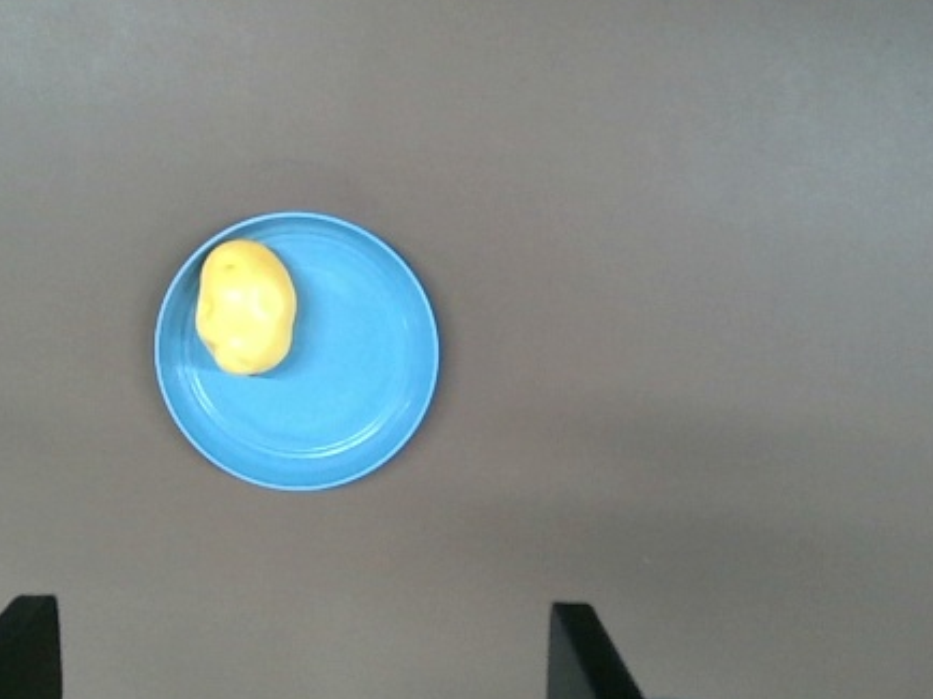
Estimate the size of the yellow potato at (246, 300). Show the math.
Physical size ≈ 8.8 cm
Edge pixels: (246, 241), (246, 373)
Size in the image = 373 − 241 = 132 px
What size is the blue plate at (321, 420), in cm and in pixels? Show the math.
Physical size ≈ 20.0 cm
Edge pixels: (155, 350), (437, 350)
Size in the image = 437 − 155 = 282 px
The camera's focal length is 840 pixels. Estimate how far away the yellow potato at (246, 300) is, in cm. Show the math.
Depth = focal length × physical size / size in the image = 840 × 8.8 / 132 = 56.0 cm
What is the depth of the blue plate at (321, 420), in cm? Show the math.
Depth = focal length × physical size / size in the image = 840 × 20.0 / 282 = 59.6 cm
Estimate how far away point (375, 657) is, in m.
0.649
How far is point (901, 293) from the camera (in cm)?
59.8
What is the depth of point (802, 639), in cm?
64.4
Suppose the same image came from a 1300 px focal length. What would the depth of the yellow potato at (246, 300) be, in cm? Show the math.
Depth = focal length × physical size / size in the image = 1300 × 8.8 / 132 = 86.7 cm
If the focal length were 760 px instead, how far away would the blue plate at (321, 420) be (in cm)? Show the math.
Depth = focal length × physical size / size in the image = 760 × 20.0 / 282 = 53.9 cm
